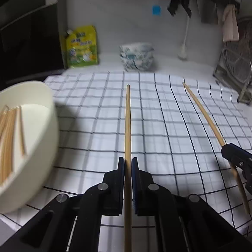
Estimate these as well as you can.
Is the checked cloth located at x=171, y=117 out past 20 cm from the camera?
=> Yes.
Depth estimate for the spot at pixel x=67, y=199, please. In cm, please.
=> 6.3 cm.
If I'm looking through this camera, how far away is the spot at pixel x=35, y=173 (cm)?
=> 12.5 cm.
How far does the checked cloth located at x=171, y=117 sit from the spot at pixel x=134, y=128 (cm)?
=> 9.0 cm.
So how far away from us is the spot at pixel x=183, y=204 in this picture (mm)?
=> 65 mm.
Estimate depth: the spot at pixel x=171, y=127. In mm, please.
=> 255 mm.
